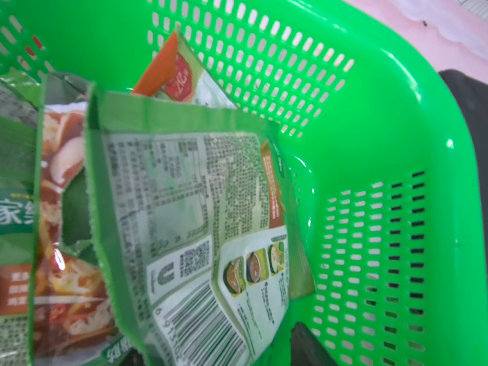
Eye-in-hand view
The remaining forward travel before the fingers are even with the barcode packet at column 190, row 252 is 1.3 cm.
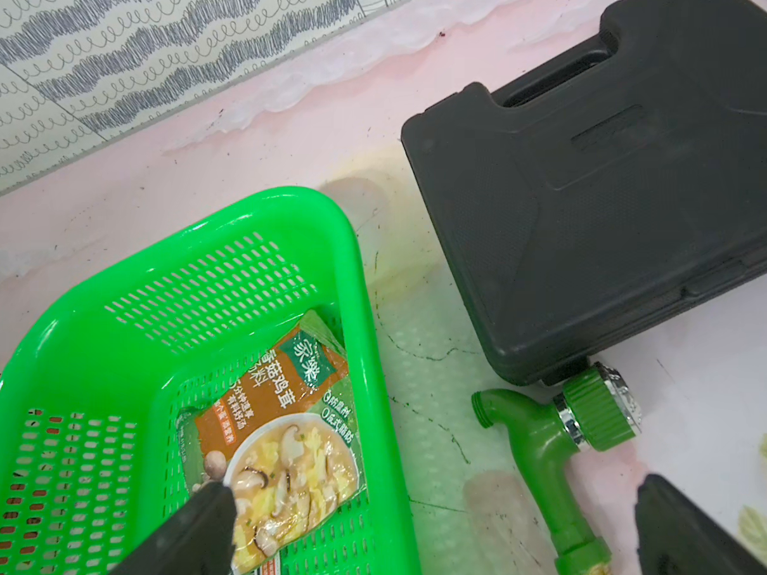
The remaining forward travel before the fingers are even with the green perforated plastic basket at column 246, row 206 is 19.8 cm.
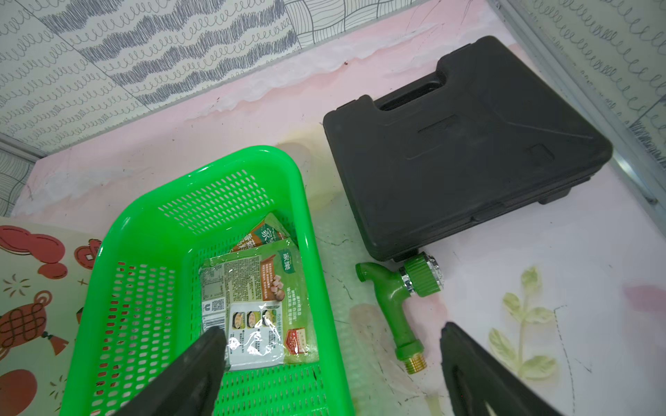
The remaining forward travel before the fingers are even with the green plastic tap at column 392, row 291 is 11.6 cm.
